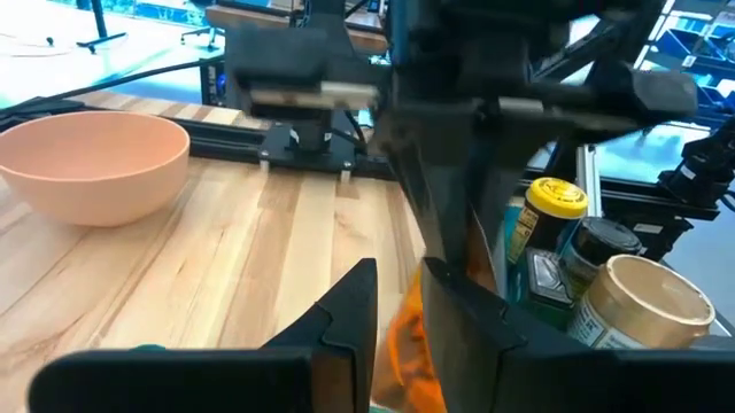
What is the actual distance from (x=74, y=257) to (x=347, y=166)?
30.2 centimetres

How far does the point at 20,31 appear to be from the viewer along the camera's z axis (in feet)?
11.483

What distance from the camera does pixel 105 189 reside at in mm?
295

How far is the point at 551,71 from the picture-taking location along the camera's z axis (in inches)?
17.70

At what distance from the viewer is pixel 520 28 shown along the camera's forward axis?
13.4cm

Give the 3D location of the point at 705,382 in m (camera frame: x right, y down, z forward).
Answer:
(0.032, 0.017, 0.036)

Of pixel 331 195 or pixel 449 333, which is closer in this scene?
pixel 449 333

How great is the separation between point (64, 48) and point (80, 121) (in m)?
4.098

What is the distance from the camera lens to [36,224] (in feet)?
1.118

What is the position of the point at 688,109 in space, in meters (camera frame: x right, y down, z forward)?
(0.126, -0.040, 0.145)

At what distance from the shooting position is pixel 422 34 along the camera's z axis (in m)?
0.132

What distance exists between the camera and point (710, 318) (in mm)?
208

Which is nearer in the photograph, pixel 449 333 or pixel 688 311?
pixel 449 333

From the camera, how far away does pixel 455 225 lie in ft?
0.475

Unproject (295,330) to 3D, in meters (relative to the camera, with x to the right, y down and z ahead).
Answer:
(-0.013, 0.021, 0.064)

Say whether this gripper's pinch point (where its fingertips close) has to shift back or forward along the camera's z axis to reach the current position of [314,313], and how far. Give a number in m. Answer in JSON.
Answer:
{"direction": "back", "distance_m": 0.039}

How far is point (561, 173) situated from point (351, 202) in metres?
0.297

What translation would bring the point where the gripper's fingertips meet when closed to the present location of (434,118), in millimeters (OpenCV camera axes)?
(13, -51, 21)

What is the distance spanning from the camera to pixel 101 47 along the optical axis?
3456 millimetres

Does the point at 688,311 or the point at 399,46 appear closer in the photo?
the point at 399,46

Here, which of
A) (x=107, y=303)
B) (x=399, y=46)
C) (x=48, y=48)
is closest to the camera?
(x=399, y=46)

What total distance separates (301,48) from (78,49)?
176.32 inches

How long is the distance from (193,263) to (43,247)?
0.127 metres

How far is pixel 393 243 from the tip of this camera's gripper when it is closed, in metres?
0.297

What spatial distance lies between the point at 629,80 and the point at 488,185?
6.7 centimetres

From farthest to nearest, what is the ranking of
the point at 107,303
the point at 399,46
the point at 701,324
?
the point at 107,303 > the point at 701,324 > the point at 399,46

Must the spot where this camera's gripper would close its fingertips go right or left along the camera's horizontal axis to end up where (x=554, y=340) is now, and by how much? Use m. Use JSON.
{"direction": "right", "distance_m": 0.020}
